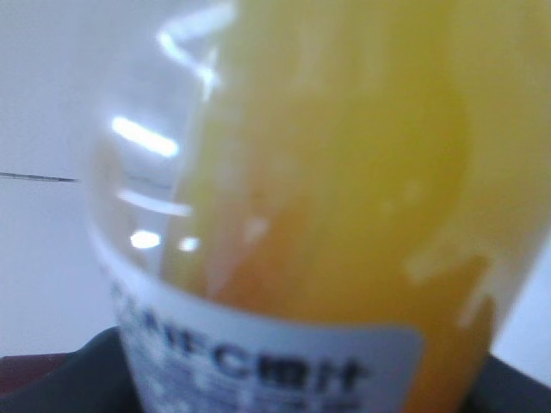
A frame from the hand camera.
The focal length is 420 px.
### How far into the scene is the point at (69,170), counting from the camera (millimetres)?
370mm

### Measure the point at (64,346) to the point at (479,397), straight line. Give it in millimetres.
460mm

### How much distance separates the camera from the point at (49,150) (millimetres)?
358mm

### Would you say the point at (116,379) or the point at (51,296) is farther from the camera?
the point at (51,296)

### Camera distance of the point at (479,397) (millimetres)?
65mm

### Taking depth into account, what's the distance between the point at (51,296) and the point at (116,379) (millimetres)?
396mm

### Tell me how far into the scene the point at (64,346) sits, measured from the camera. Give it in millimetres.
432mm

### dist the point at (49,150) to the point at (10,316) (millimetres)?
171mm

